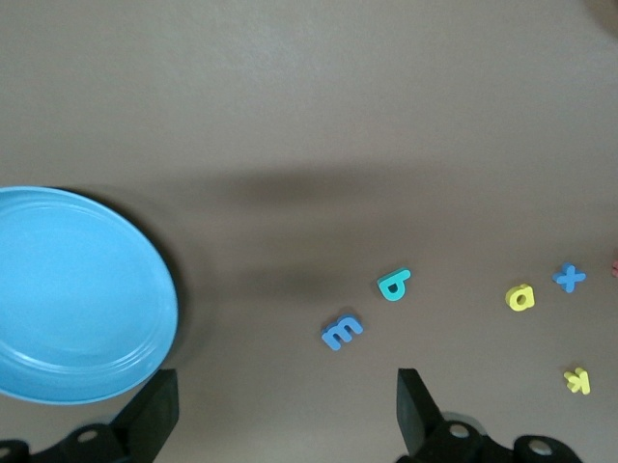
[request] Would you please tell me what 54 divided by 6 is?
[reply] It is 9
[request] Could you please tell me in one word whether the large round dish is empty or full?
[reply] Empty
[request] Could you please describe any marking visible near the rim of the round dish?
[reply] A curved ring runs around the dish just inside its rim.
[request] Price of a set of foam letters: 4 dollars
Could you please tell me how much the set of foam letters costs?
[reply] 4 dollars
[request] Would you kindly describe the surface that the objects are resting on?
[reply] The objects are resting on a plain, greyish-brown flat surface.
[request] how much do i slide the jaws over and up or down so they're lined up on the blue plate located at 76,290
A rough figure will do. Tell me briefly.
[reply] Roughly 0.19 m left and 0.00 m up.
